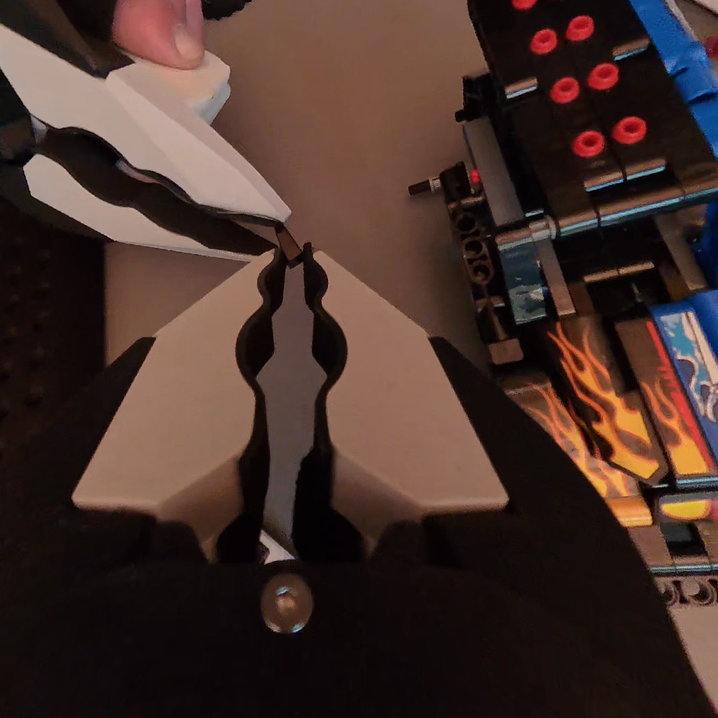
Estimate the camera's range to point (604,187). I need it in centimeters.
10.6

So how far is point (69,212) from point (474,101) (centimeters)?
15.5

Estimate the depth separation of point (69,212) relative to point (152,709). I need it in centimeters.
10.6

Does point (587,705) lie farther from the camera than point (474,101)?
No.

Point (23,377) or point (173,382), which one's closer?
point (173,382)

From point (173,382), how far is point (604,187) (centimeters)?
10.3

